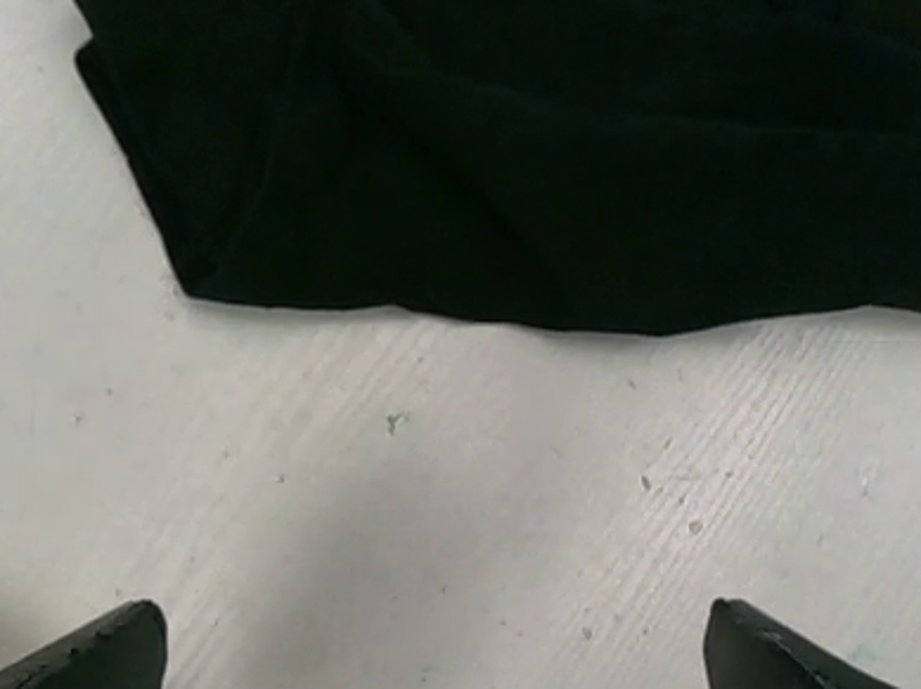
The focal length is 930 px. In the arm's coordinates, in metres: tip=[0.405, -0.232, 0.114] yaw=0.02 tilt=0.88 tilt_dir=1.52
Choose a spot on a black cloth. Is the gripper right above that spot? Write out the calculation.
Black cloth: at (612, 110)
Spot straight below the gripper: (420, 566)
Gap right in the image ≈ 0.047 m
Gap up in the image ≈ 0.118 m
Image right, in the arm's axes = (cos(yaw), sin(yaw)) = (cos(0.02), sin(0.02)) = (1.000, 0.020)
Image up, in the arm's axes = (-sin(yaw), cos(yaw)) = (-0.020, 1.000)
Move = gap right * image right + gap up * image up = 0.047 * (1.000, 0.020) + 0.118 * (-0.020, 1.000) = (0.045, 0.119) m
Goal = tip + move = (0.405, -0.232) + (0.045, 0.119) = (0.450, -0.113) m
Length of the move = sqrt(0.045^2 + 0.119^2) = 0.127 m
Lined up (within 0.02 m)? 0.127 >= 0.02, so no
